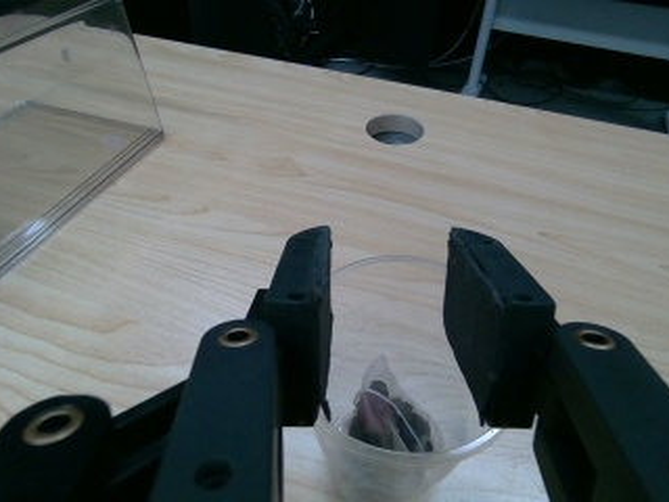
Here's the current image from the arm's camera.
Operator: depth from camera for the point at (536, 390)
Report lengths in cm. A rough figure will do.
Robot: 8
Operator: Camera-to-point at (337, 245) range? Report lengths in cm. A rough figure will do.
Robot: 30
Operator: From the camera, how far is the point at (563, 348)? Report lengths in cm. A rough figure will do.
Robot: 7
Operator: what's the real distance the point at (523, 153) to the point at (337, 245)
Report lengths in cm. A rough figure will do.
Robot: 19
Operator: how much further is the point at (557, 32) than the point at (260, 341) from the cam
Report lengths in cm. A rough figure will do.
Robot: 140
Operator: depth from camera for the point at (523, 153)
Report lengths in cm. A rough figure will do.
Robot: 37
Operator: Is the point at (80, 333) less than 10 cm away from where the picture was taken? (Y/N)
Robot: N
